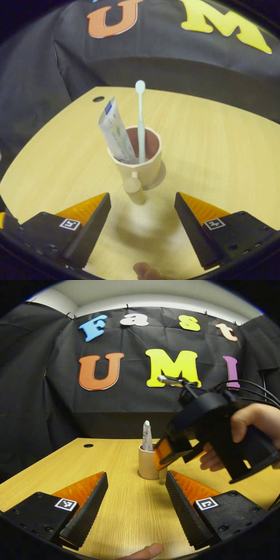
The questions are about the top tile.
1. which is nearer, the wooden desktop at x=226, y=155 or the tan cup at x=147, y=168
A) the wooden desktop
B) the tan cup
B
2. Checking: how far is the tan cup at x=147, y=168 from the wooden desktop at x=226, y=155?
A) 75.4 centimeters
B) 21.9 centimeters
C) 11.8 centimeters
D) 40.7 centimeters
B
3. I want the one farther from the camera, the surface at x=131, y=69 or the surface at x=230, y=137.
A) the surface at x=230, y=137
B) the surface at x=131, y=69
B
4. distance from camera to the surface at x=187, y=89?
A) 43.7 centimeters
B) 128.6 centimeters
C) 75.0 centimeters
A
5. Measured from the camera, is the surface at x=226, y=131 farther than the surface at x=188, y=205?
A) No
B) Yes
B
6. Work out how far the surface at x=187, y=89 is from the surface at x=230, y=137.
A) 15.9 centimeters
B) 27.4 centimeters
B
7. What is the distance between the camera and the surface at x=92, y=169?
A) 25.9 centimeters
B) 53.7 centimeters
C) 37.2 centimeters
A
